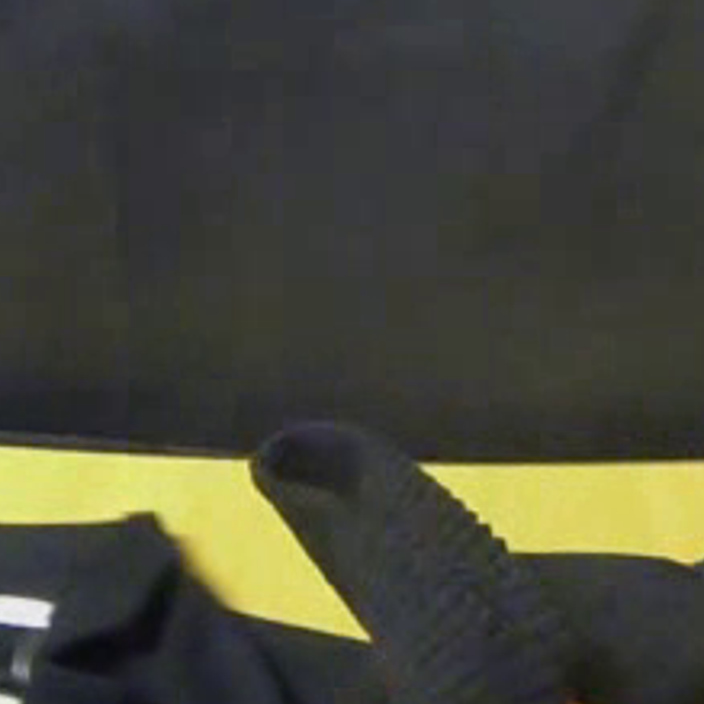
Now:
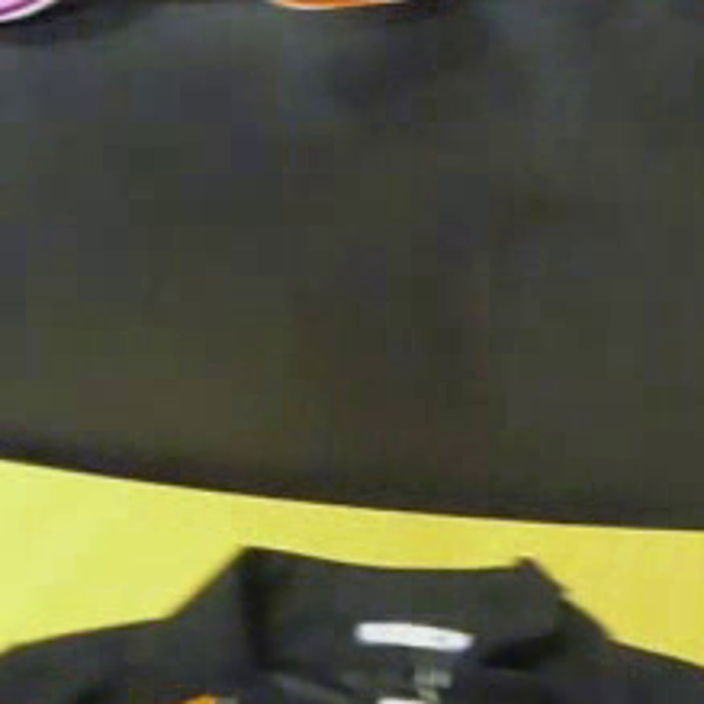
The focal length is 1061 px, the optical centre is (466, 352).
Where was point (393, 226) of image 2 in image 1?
out of view
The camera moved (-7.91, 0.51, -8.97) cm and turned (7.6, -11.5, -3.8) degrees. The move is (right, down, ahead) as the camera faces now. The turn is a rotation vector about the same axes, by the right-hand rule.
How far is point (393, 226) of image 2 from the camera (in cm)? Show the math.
Same point in image 1: out of view, so can't triangulate
Estimated depth ≈ 58.1 cm
